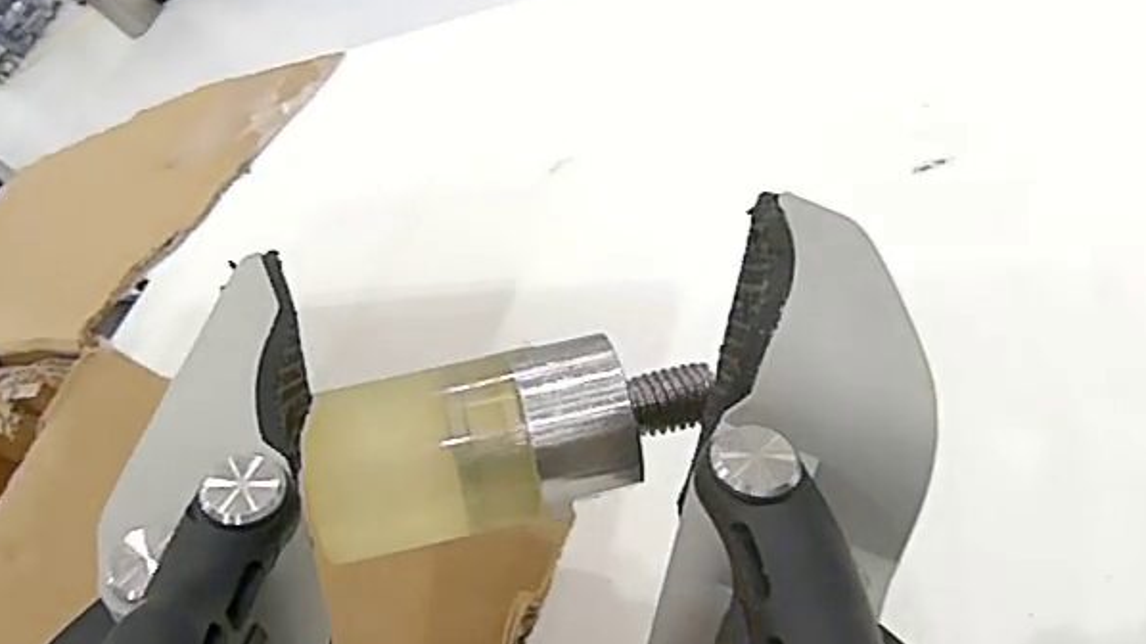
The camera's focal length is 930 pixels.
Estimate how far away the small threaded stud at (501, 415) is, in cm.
12.4
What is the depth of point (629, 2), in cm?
47.6
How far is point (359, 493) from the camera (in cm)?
12.0
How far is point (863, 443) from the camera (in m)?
0.091
